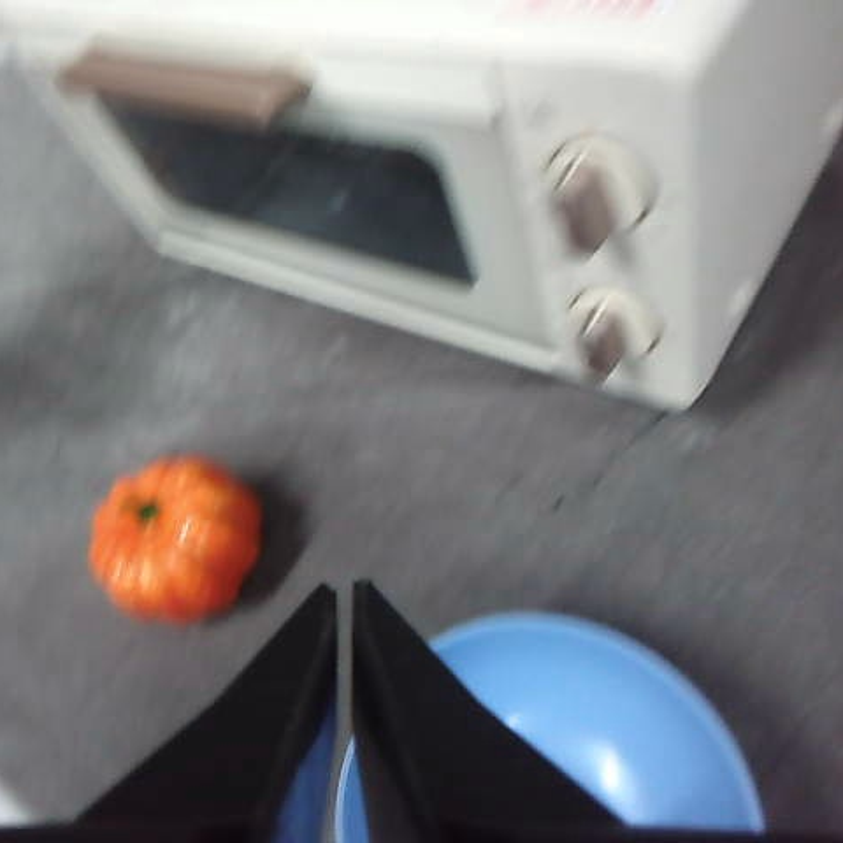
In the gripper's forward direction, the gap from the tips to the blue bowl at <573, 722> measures 0.138 m.
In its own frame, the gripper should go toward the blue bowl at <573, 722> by 0.089 m to the right and 0.148 m down.
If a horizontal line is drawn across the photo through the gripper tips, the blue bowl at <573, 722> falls below it.
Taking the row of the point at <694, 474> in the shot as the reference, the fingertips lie below it.
